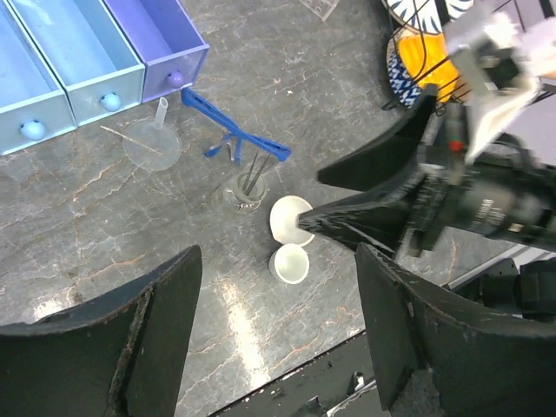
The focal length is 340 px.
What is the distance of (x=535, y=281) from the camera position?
468 millimetres

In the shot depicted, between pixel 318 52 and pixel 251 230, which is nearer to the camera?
pixel 251 230

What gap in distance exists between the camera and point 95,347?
6.5 cm

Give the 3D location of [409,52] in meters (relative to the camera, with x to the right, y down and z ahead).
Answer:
(0.194, -0.240, 0.515)

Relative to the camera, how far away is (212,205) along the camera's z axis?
1.337ft

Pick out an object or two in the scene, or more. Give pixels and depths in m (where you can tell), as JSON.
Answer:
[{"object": "blue three-drawer box", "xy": [78, 61], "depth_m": 0.375}, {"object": "clear funnel", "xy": [154, 143]}]

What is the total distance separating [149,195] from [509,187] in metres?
0.335

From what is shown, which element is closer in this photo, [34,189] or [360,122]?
[34,189]

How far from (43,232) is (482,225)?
0.381 metres

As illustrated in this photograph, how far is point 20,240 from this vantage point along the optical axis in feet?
1.047

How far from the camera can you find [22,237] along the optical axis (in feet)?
1.051

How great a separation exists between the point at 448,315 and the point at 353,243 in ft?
0.619

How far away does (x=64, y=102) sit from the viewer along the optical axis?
307 millimetres

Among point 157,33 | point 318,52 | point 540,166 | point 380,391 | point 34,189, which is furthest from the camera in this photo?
point 318,52

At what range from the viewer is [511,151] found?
0.221 m

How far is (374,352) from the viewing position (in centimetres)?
12.1

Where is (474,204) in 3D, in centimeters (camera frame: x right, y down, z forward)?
(12.2, -0.3, 21.5)

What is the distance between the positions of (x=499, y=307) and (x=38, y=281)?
0.610 meters
